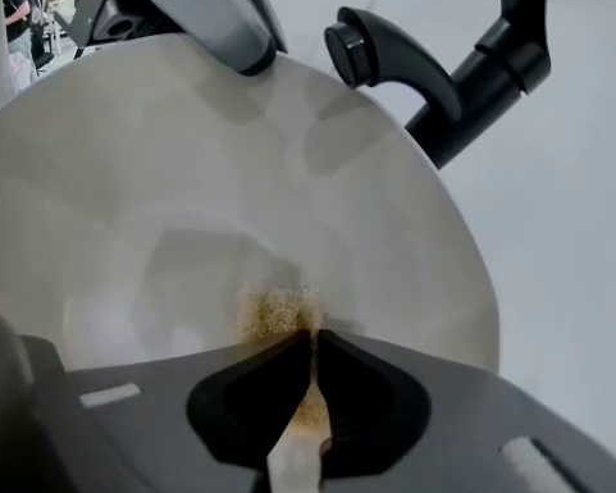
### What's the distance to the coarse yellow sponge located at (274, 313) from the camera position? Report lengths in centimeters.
About 12.7 cm

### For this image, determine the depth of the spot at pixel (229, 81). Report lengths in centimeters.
About 8.6 cm

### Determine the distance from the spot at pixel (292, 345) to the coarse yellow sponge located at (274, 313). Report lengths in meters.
About 0.036 m

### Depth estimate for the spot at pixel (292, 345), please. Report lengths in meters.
About 0.094 m

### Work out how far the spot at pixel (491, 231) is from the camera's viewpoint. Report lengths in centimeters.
About 13.7 cm

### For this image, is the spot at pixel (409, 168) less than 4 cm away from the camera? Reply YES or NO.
NO

